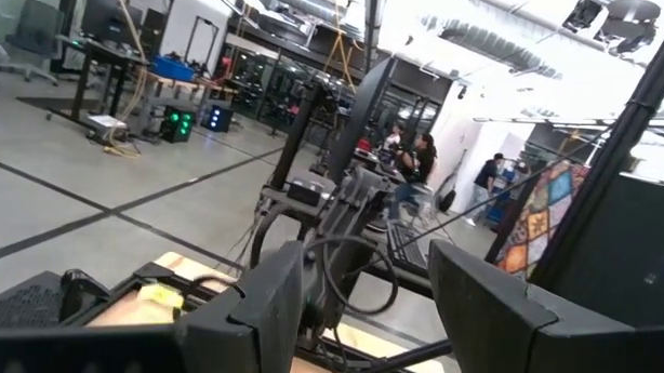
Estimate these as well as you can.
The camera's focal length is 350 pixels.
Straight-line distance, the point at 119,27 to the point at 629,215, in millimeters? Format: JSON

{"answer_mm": 5148}

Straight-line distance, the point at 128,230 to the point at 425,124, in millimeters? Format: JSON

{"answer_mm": 4276}

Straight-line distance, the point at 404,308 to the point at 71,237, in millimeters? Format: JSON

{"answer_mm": 2457}

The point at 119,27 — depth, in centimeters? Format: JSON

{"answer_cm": 371.1}

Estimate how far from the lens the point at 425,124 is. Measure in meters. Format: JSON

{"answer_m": 5.357}

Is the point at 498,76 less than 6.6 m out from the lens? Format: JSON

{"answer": true}

